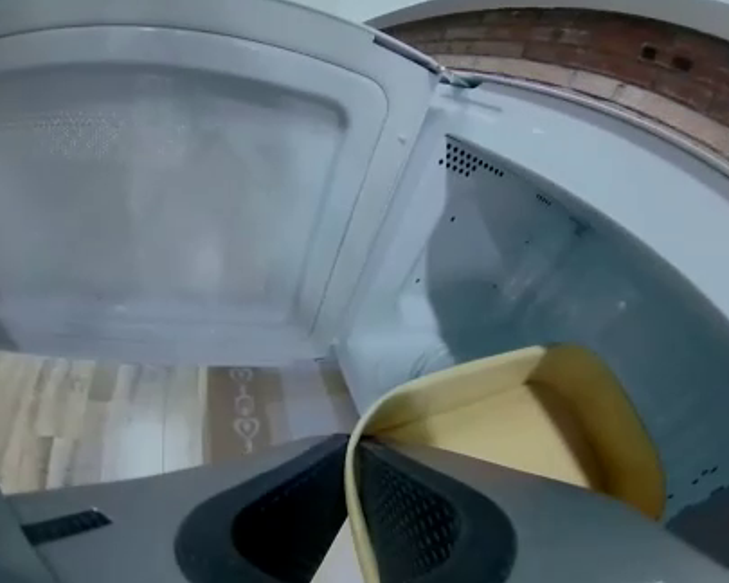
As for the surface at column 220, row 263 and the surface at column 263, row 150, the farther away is the surface at column 220, row 263.
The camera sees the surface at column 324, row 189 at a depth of 0.15 m.
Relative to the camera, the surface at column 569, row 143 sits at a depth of 0.08 m.
